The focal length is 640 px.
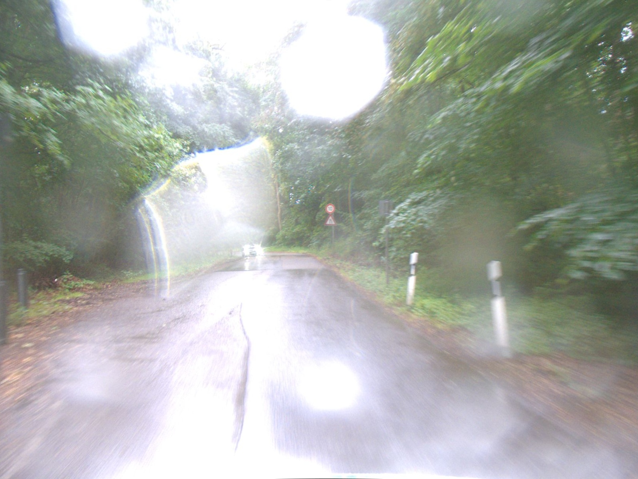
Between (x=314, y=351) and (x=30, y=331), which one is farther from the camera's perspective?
(x=30, y=331)

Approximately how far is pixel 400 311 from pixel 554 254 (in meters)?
5.12

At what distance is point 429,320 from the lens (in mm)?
11760

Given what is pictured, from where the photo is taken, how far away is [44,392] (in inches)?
262

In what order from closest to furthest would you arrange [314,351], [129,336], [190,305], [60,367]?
[60,367] < [314,351] < [129,336] < [190,305]

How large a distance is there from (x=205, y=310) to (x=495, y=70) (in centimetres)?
751

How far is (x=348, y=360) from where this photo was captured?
8105 mm

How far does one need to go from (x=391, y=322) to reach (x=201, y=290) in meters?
9.13

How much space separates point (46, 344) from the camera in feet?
31.6

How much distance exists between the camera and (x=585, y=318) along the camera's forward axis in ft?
34.0

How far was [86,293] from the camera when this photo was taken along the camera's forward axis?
19.6 m

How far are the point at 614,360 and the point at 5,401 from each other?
7.09 m

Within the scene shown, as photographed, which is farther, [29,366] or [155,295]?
[155,295]

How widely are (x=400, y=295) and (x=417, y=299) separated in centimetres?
50

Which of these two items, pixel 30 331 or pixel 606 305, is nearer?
pixel 30 331

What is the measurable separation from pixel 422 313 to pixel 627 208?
6.52m

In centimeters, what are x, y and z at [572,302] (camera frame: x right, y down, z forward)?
(516, 123, 1304)

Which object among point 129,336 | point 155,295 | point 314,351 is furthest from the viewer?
point 155,295

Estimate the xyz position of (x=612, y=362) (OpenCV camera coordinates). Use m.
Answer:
(3.67, 1.47, 8.03)

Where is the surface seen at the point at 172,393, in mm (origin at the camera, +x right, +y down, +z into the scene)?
(-1500, 1496, 6606)

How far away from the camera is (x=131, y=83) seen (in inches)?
865

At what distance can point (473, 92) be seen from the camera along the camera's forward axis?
13586 mm

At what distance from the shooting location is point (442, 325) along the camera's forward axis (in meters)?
11.0
